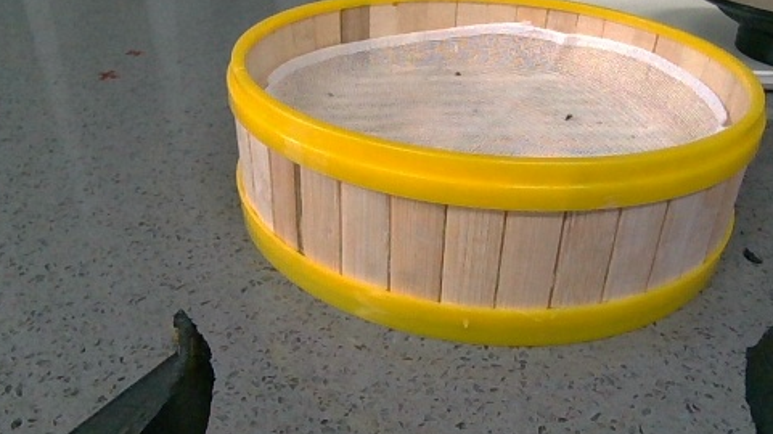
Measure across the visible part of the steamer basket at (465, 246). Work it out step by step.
True span ~ 17.6 cm
Opposite edges: (240, 150), (737, 186)
Span in the image = sqrt((737 - 240)**2 + (186 - 150)**2) = 498 px
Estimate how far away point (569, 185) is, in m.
0.184
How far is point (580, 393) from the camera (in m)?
0.198
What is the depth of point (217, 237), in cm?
25.9
